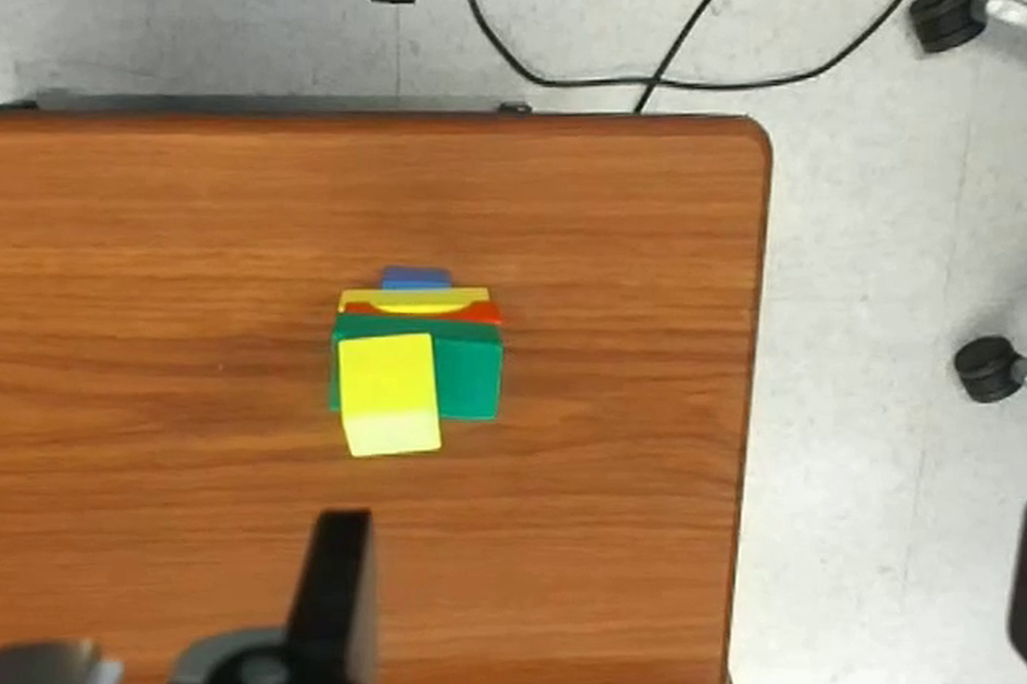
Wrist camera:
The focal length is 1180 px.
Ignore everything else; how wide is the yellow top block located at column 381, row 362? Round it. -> 3 cm
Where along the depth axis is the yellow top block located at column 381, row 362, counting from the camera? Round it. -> 36 cm
